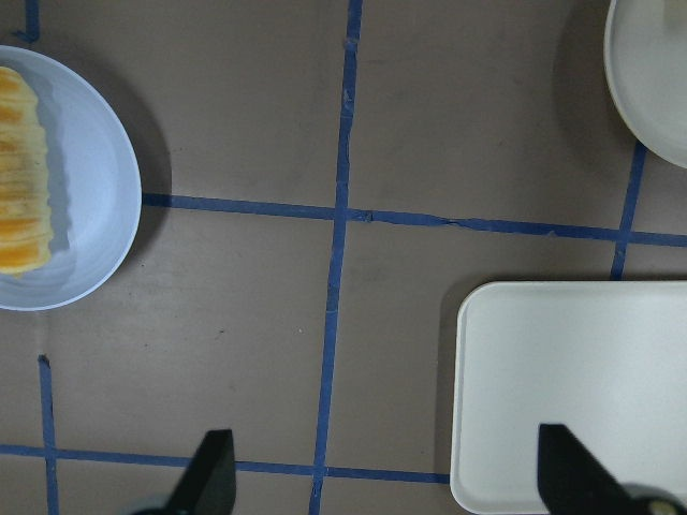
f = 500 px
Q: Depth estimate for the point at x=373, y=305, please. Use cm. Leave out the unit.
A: 42.6
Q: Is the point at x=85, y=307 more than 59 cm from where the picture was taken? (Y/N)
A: N.
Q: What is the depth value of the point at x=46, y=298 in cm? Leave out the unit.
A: 40.3
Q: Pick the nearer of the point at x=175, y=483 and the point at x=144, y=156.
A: point at x=144, y=156
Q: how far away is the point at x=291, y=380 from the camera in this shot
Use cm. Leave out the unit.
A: 43.9
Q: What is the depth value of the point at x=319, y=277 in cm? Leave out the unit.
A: 42.0
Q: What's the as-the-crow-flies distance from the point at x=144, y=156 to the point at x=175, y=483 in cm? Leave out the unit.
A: 29.8
